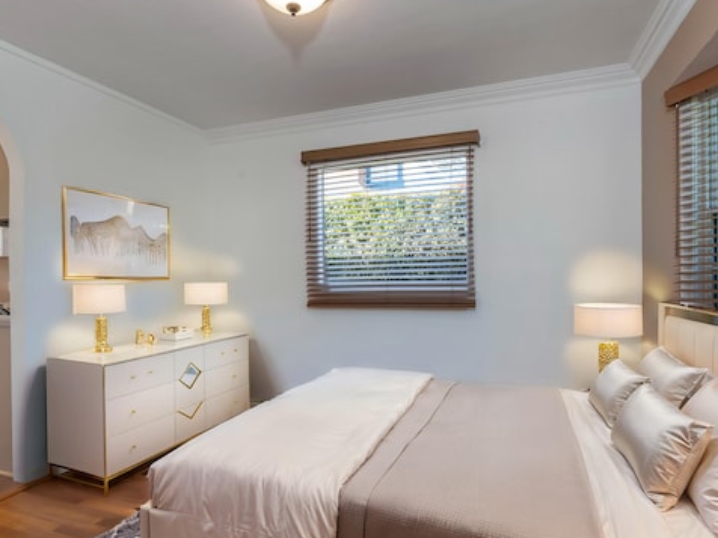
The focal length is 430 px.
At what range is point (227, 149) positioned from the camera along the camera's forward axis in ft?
13.9

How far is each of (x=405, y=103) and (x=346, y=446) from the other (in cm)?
275

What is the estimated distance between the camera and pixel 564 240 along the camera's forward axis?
124 inches

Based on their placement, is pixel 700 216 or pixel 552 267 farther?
pixel 552 267

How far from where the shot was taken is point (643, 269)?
9.68 feet

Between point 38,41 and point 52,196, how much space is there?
3.05 ft

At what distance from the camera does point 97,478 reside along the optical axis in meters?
2.69

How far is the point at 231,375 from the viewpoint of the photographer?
145 inches

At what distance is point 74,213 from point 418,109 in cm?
267

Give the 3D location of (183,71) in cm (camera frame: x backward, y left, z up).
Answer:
(-302, 121, 136)

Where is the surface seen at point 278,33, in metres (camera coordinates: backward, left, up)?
(-2.56, 0.47, 1.37)

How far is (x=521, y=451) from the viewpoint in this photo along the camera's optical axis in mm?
1711

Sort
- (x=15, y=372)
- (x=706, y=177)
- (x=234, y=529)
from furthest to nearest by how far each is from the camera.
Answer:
(x=15, y=372), (x=706, y=177), (x=234, y=529)

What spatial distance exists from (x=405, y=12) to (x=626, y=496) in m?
2.41

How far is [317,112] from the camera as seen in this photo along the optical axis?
378cm

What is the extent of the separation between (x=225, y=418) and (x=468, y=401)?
2172mm

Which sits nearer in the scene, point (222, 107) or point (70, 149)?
point (70, 149)

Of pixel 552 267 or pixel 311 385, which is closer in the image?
pixel 311 385

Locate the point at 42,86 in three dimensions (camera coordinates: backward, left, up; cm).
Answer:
(-285, 207, 119)

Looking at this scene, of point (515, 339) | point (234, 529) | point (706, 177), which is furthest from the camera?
point (515, 339)

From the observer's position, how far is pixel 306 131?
12.8 feet

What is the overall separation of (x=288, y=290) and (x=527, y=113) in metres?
2.42

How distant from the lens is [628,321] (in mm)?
2549
